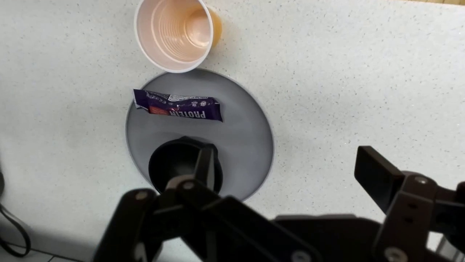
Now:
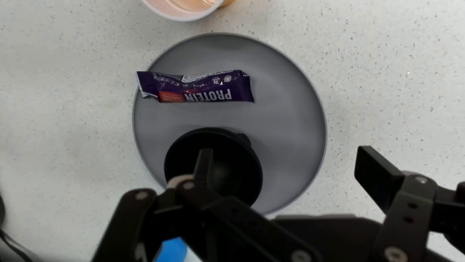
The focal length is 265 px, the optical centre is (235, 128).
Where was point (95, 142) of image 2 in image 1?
[92, 137]
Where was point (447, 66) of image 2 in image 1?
[360, 112]
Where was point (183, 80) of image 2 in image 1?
[169, 99]
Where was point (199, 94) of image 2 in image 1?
[180, 112]
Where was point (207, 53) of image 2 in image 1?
[189, 81]
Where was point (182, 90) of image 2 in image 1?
[168, 108]
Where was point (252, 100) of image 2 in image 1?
[221, 120]
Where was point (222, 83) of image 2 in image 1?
[199, 106]
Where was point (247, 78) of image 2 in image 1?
[218, 105]
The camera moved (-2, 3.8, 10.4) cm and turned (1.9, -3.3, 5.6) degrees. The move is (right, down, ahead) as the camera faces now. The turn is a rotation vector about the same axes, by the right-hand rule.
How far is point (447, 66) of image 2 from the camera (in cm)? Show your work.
Same point in image 1: (360, 112)
Lens distortion: small
With the camera's turn undone = (360, 112) rotated by (-1.9, 3.3, -5.6) degrees = (377, 107)
Disparity in x = 377 - 447 = -70 px
Pixels from centre = 377 - 235 = 142 px
Depth = (focal length × move right - pixels from centre × move ahead) / disparity = (265 × (-2) - 142 × 10.4) / (-70) = (-530 - 1476.8) / (-70) = -2006.8 / (-70) = 28.7 cm
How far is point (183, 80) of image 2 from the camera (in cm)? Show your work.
Same point in image 1: (169, 99)
Lens distortion: small
With the camera's turn undone = (169, 99) rotated by (-1.9, 3.3, -5.6) degrees = (183, 114)
Disparity in y = 114 - 80 = 34 px
Pixels from centre = 114 - 128 = -14 px
Depth = (focal length × move down - pixels from centre × move ahead) / disparity = (265 × 3.8 - (-14) × 10.4) / 34 = (1007 - (-145.6)) / 34 = 1152.6 / 34 = 33.9 cm
